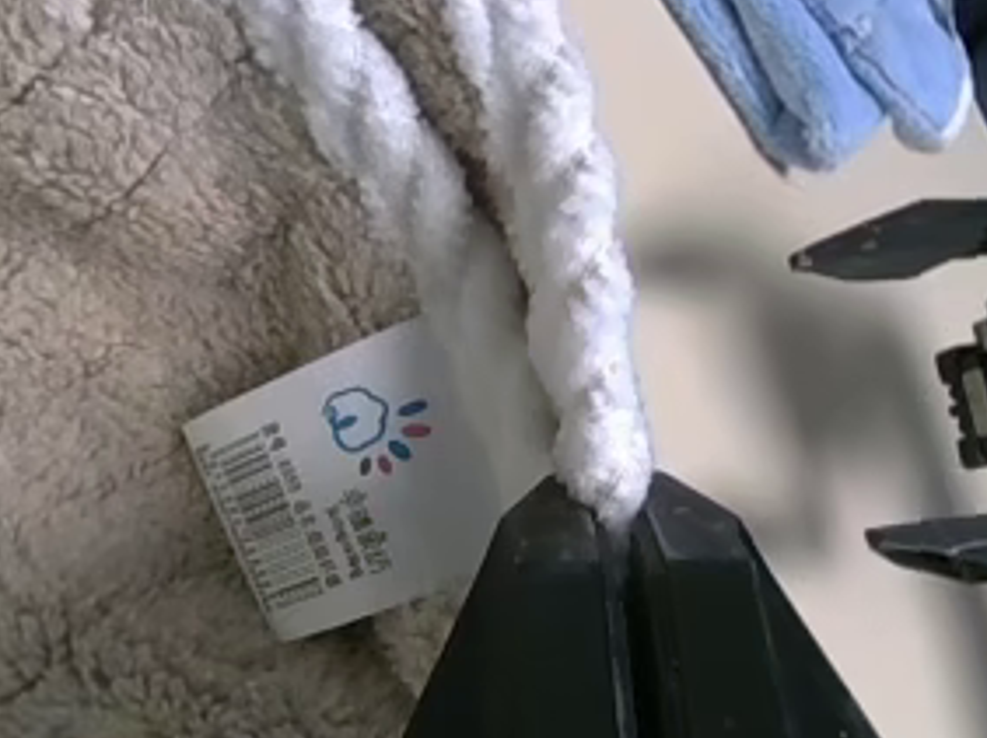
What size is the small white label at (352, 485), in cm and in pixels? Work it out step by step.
Physical size ≈ 2.4 cm
Opposite edges: (302, 367), (404, 605)
Apparent size = sqrt((404 - 302)^2 + (605 - 367)^2) = 259 px
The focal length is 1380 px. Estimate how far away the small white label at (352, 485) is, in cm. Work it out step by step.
Depth = focal length * physical size / apparent size = 1380 * 2.4 / 259 = 12.8 cm
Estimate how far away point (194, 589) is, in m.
0.14
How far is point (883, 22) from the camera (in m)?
0.50
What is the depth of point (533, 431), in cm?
11.6
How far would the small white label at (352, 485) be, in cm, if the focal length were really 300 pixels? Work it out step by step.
Depth = focal length * physical size / apparent size = 300 * 2.4 / 259 = 2.8 cm
